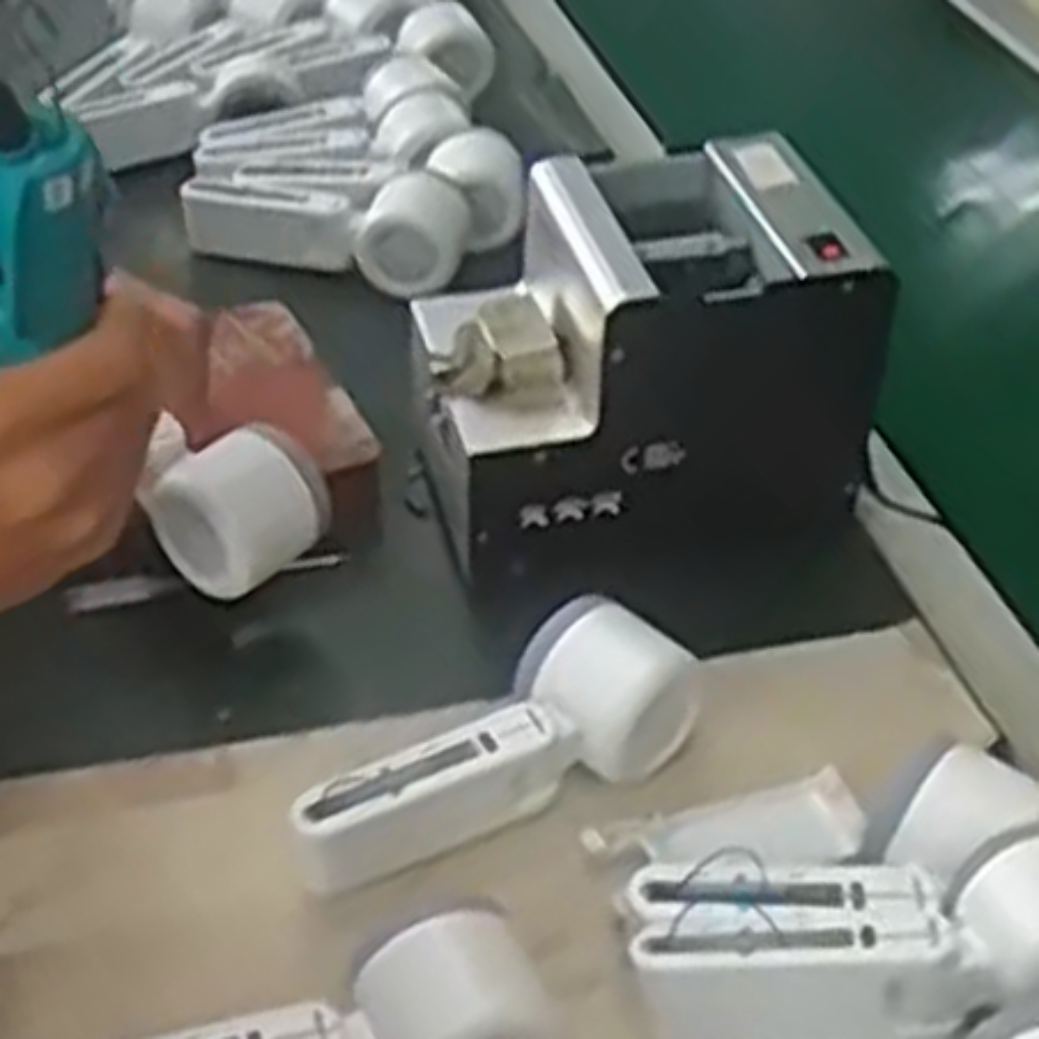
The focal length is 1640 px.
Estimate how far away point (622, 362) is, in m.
0.669
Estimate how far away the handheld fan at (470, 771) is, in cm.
61.9
